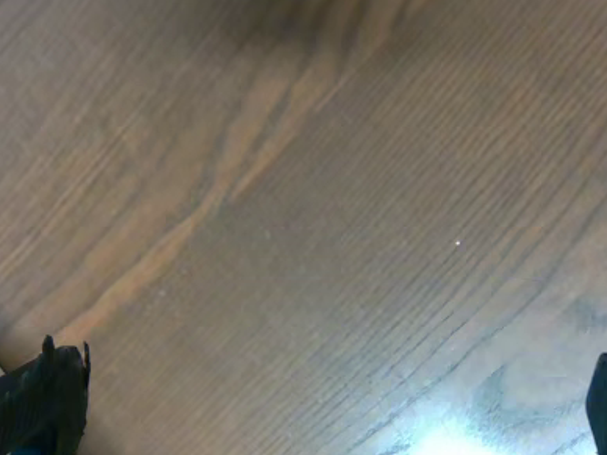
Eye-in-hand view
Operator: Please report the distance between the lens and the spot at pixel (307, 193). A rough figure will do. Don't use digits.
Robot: Thirty-one centimetres
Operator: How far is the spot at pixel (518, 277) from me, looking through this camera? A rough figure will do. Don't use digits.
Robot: Twenty-eight centimetres
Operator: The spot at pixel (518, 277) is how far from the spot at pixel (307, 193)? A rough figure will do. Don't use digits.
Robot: Thirteen centimetres
